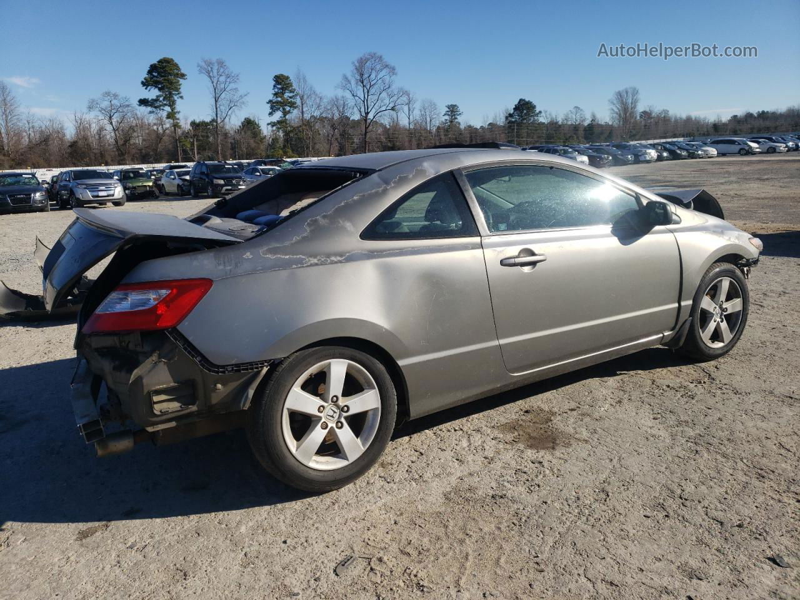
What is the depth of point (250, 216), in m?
3.994
